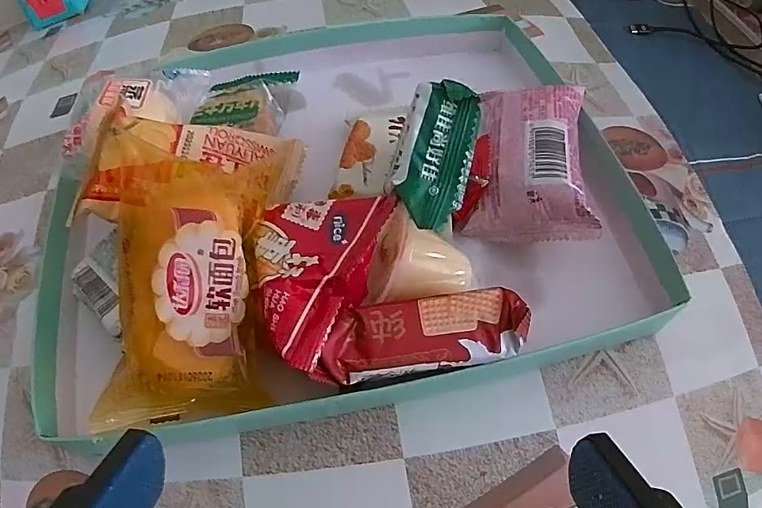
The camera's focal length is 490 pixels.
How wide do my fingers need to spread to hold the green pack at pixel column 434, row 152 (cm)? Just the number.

2.5

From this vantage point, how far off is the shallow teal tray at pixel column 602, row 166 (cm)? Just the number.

23.5

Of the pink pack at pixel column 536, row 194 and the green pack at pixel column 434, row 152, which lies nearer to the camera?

green pack

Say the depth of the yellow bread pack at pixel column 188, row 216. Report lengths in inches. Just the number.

6.1

